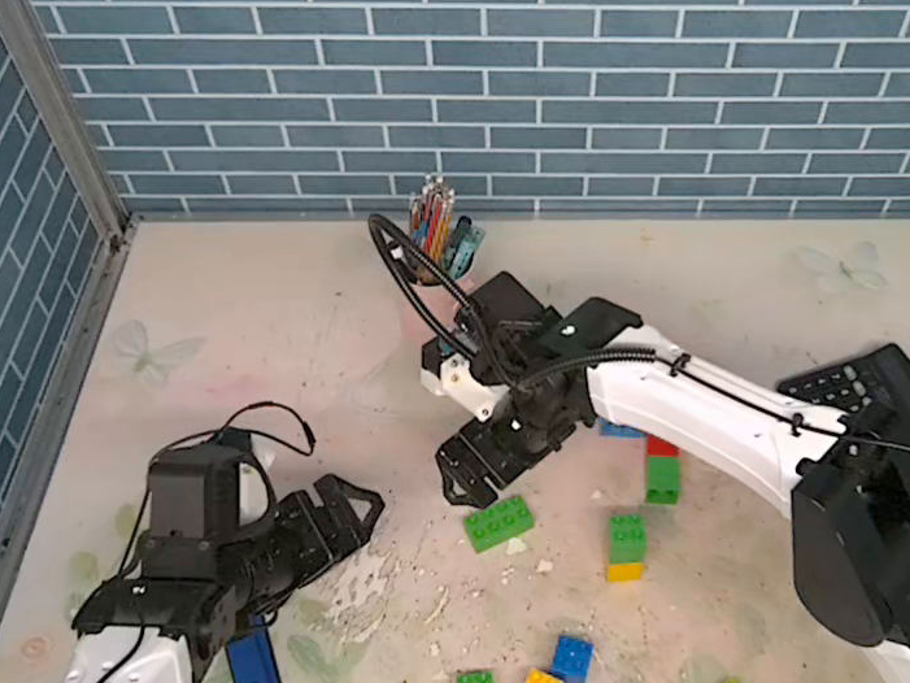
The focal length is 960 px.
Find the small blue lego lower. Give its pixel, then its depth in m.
(573, 657), 0.839 m
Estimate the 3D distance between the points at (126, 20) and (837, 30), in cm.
78.3
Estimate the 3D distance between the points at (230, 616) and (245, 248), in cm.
63.6
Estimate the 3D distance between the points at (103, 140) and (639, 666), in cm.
87.6
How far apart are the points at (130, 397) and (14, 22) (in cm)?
41.9
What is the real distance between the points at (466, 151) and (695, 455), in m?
0.644
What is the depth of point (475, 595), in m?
0.916
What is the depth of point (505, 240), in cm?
121.9
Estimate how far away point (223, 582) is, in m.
0.663
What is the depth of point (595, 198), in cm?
125.5
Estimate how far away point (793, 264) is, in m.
1.200
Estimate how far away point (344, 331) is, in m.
1.119
